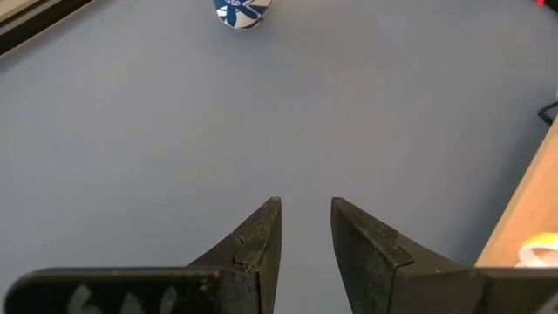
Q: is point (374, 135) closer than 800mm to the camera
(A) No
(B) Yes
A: (B)
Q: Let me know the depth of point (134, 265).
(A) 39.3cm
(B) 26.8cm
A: (B)
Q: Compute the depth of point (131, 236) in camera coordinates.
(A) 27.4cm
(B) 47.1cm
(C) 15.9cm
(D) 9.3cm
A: (A)
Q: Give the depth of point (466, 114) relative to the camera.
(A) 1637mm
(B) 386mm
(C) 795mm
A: (B)
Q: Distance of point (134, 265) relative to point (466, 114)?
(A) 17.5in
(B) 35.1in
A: (A)
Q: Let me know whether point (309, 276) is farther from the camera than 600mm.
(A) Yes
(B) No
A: (B)
